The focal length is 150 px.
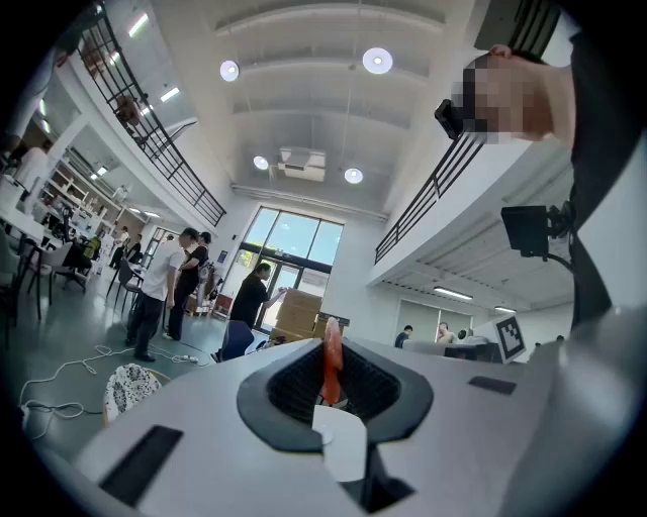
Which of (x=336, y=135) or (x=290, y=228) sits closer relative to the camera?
(x=336, y=135)

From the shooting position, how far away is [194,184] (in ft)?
11.083

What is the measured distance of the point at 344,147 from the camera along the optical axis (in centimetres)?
375.4

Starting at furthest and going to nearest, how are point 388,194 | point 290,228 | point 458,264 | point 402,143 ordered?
1. point 290,228
2. point 388,194
3. point 402,143
4. point 458,264

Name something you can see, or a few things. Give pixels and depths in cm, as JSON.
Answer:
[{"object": "orange shrimp", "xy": [331, 366], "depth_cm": 8.8}]

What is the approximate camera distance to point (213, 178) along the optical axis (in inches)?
156.93

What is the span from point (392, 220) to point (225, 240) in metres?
5.414

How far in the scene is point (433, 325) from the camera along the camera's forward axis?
390.0 cm

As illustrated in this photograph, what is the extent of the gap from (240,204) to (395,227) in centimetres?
544.9

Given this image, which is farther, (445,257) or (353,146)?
(353,146)

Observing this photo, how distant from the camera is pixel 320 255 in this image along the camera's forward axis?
4.867 metres

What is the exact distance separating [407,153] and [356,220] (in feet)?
8.378

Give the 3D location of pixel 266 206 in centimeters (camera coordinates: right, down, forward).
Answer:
(-222.6, -208.6, 537.0)

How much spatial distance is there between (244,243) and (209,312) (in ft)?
8.234

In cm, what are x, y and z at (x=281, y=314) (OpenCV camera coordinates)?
(-85.3, 103.7, 282.4)

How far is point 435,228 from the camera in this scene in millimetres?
1590

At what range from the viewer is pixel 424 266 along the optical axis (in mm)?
2638

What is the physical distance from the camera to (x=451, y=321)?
391.4 centimetres
